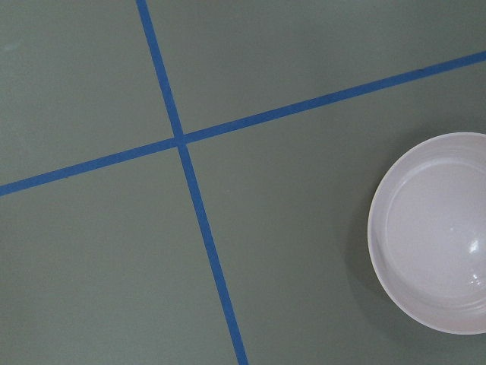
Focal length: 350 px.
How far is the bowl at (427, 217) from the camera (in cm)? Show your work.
Actual size ≈ 18.6 cm
Opposite edges: (426, 141), (426, 325)
Size in the image = 325 − 141 = 184 px
Distance from the camera = focal length × actual size / size in the image = 350 × 18.6 / 184 = 35.4 cm
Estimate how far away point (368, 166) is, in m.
0.379
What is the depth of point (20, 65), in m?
0.374
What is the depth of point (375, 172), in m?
0.379
